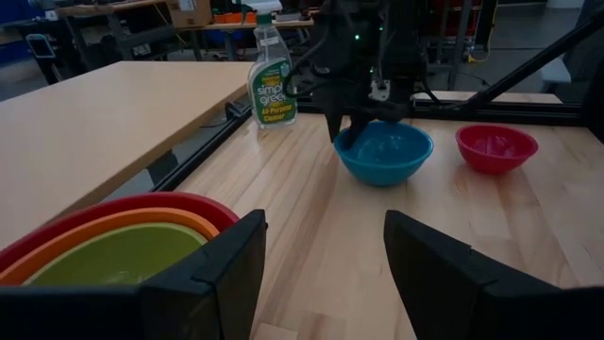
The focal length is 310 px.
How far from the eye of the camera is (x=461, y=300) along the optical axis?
0.07 m

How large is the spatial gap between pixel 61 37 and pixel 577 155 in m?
4.38

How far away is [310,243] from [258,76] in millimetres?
398

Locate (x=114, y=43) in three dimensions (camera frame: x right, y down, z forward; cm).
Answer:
(-210.6, -143.9, 336.1)

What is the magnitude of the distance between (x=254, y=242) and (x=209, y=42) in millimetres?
3749

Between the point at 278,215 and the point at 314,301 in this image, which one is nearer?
the point at 314,301

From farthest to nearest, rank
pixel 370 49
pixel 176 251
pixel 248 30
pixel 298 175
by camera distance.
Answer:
pixel 248 30 > pixel 298 175 > pixel 370 49 > pixel 176 251

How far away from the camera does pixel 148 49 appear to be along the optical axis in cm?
348.4

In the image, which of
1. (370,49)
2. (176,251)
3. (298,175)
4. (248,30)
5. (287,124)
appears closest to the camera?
(176,251)

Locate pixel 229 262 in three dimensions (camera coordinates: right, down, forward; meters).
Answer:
(-0.016, 0.019, 0.066)

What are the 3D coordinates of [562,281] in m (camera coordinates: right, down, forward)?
(0.284, 0.119, 0.332)

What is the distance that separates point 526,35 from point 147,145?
4575mm

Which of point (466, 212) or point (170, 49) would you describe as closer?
point (466, 212)

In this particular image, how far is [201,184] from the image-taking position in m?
0.55

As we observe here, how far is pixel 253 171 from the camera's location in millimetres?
568

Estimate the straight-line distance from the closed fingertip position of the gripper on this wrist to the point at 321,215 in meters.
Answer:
0.35

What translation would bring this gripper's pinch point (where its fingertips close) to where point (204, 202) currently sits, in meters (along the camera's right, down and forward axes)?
(-0.117, 0.012, 0.218)

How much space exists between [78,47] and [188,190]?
3.73 meters

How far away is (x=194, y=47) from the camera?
10.862ft

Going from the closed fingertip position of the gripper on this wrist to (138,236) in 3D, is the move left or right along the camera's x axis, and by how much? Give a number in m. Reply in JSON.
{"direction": "left", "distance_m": 0.192}

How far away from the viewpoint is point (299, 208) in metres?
0.47

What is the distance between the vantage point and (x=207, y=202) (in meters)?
0.33

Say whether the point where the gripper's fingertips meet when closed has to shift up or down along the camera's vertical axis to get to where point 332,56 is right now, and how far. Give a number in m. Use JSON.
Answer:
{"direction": "up", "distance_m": 0.167}

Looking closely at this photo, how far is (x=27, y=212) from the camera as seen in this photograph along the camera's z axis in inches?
17.94

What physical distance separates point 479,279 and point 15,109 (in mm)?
1193

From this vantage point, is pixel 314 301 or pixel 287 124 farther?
pixel 287 124

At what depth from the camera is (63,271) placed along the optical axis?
30.6cm
